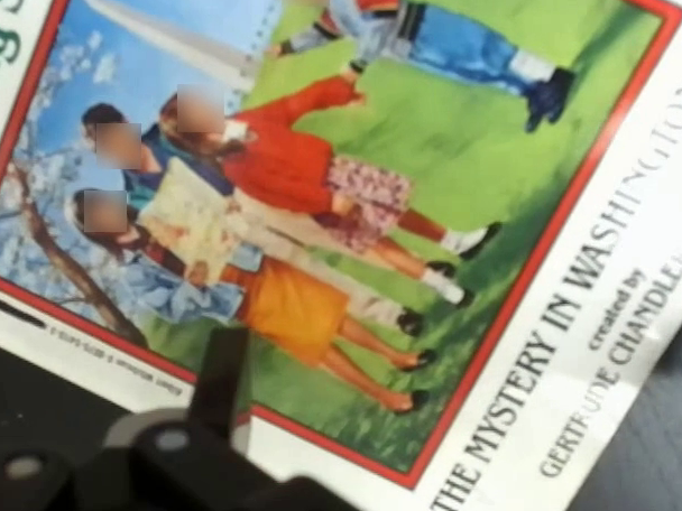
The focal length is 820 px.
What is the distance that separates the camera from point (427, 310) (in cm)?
17.7

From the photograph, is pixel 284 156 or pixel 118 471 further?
pixel 284 156

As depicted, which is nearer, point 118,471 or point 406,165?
point 118,471

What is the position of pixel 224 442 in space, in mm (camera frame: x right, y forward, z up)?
(-17, 116, -27)

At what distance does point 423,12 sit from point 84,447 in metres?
0.123

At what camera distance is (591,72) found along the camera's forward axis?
0.165 metres

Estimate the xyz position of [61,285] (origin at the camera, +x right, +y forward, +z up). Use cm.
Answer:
(-6.2, 18.1, -0.7)

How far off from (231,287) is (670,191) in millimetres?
93

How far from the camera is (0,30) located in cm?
17.0

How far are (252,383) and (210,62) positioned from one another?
7.0 cm

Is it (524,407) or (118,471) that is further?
(524,407)

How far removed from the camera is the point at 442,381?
180 millimetres

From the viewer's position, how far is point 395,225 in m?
0.174

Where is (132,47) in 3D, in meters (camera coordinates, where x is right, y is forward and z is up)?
(-0.043, 0.170, 0.043)

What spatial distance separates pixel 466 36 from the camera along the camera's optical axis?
0.165 metres

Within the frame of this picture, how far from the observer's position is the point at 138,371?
18.4 centimetres

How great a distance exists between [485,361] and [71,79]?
106 mm

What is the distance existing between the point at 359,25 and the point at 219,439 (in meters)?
0.091

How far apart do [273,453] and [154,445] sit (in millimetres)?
78

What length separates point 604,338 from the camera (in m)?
0.176

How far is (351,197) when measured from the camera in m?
0.173
